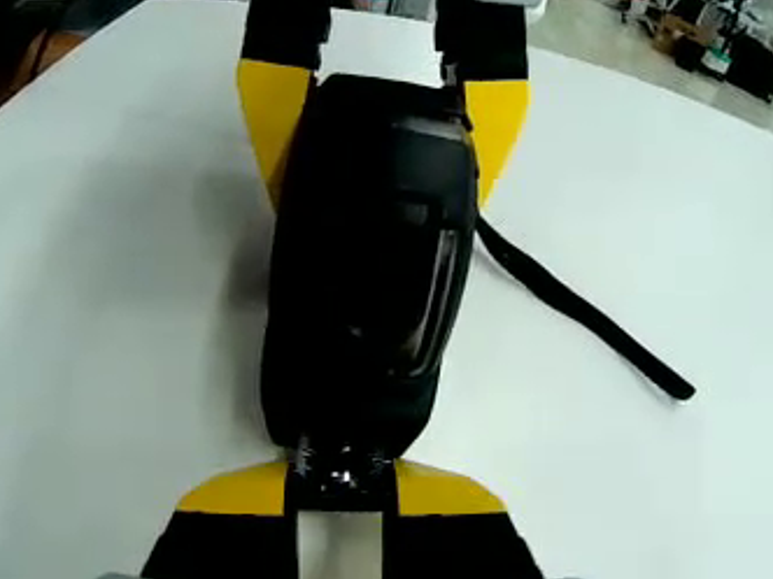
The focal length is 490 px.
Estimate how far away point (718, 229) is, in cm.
26.4
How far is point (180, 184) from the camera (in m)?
0.219
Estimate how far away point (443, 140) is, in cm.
10.7
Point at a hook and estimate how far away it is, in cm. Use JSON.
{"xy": [341, 473], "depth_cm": 11.0}
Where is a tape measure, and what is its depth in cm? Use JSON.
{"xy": [364, 263], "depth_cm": 10.5}
